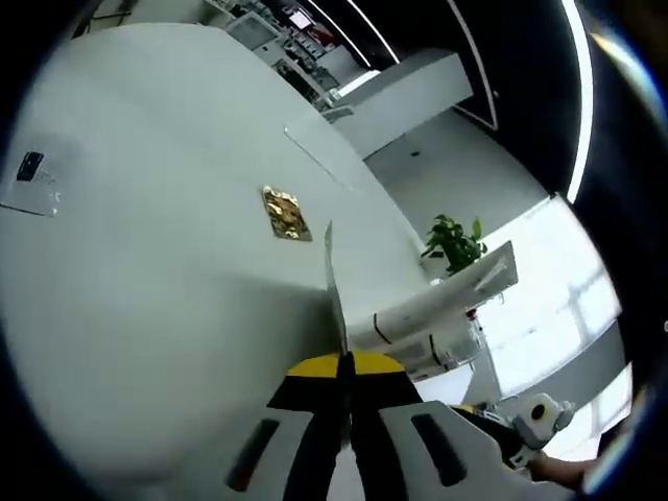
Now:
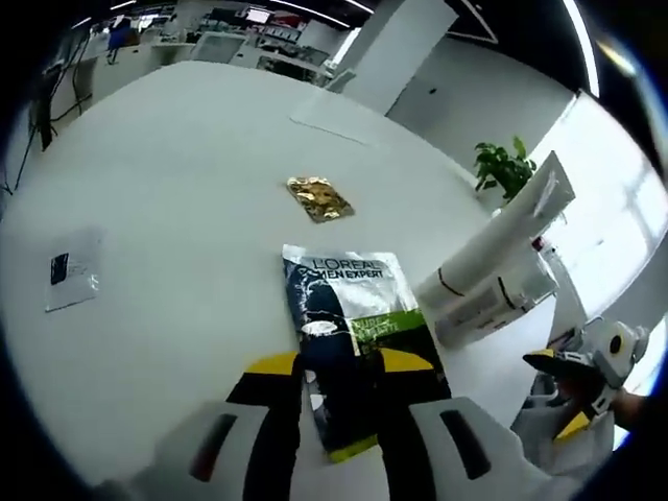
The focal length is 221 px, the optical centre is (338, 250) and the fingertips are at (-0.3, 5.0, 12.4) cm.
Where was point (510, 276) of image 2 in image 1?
[441, 335]
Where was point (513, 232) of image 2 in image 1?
[451, 298]
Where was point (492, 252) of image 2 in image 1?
[428, 310]
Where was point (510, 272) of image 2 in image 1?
[441, 333]
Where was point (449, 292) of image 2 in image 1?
[379, 338]
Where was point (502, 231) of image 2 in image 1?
[442, 295]
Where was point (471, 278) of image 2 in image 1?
[404, 328]
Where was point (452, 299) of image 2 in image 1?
[381, 344]
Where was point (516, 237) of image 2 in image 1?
[453, 304]
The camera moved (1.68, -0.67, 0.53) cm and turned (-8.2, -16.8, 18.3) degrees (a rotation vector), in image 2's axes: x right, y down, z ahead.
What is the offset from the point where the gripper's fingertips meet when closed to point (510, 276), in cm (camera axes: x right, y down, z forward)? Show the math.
Match in image 1: (441, 335)
Lens distortion: too large to triangulate
Depth ≈ 13.7 cm
Right of the camera ≈ 13.9 cm
Down from the camera ≈ 2.1 cm
Offset = (right, down, depth) − fingertips = (13.9, 2.1, 13.7) − (-0.3, 5.0, 12.4) = (14.2, -2.9, 1.3) cm
If I closed now, would that point be between the fingertips? no
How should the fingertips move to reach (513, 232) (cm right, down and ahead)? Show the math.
Match in image 1: (451, 298)
Lens distortion: too large to triangulate
Depth ≈ 13.7 cm
Right of the camera ≈ 14.2 cm
Down from the camera ≈ -1.5 cm
Offset = (right, down, depth) − fingertips = (14.2, -1.5, 13.7) − (-0.3, 5.0, 12.4) = (14.5, -6.5, 1.3) cm
If I closed now, would that point be between the fingertips? no
